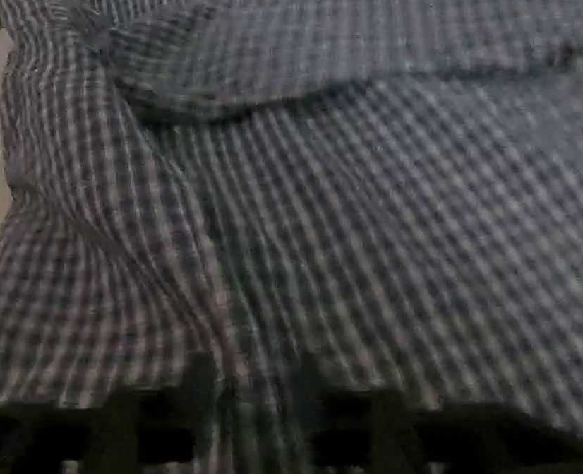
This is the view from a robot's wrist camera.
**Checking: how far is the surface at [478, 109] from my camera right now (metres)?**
0.27 m

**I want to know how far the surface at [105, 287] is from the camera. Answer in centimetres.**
22 cm

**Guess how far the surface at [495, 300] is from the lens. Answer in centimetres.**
20 cm

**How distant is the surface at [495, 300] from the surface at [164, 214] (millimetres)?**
140 mm

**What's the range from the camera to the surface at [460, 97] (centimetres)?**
28 cm

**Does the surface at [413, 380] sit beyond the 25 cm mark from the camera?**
no

